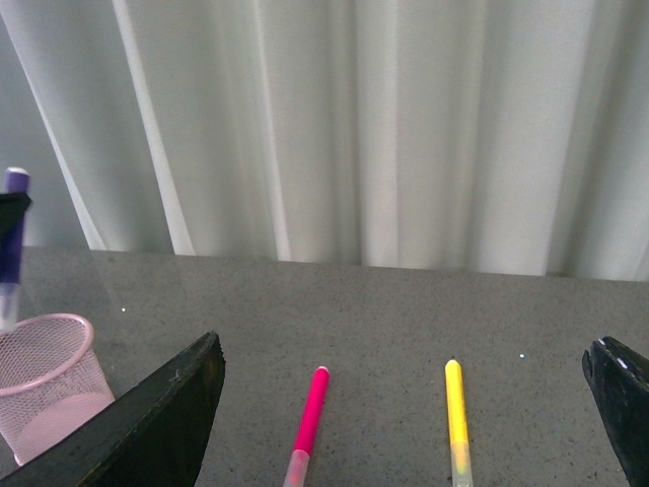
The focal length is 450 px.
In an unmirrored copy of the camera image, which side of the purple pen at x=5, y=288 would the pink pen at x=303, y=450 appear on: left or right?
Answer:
right
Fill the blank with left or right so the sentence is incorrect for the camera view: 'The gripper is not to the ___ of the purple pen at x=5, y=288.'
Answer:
right
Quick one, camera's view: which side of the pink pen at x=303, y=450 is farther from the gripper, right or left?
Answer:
left
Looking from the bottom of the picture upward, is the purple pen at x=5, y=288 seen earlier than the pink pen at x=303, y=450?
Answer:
no
